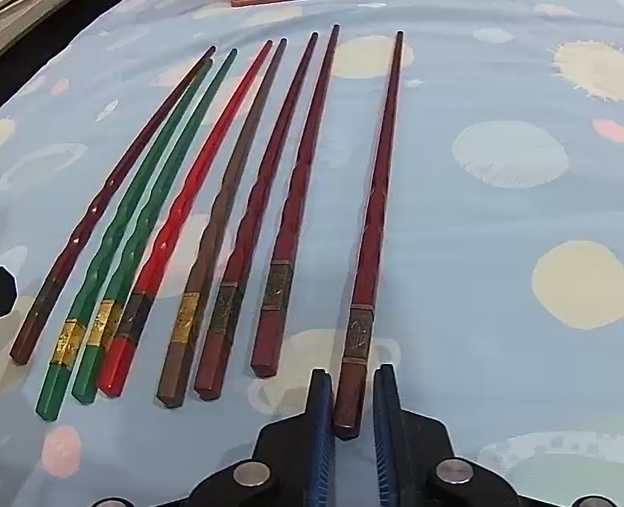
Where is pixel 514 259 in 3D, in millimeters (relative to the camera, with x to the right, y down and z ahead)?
(68, 2, 145)

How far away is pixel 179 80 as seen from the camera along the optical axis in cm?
28.1

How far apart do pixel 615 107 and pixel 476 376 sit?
0.538ft

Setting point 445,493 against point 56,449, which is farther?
point 56,449

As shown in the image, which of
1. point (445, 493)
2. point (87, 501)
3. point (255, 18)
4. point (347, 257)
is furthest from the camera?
point (255, 18)

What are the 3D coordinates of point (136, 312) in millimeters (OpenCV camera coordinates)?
(-64, 21, 158)

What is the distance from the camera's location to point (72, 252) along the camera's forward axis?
0.632 ft

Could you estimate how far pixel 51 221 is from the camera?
21.4 centimetres

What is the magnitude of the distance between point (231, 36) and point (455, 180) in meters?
0.215

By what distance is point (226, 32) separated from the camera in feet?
1.046

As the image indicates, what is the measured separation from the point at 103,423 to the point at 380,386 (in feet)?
0.309

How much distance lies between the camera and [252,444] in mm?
124

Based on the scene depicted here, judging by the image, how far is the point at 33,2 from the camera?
0.402 metres

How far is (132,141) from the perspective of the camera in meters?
0.243

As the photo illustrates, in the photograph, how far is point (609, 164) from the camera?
0.534 feet

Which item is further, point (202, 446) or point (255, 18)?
point (255, 18)

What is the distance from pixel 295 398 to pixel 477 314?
61 millimetres

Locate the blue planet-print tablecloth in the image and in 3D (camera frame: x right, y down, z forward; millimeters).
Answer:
(612,188), at (119, -27, 154)
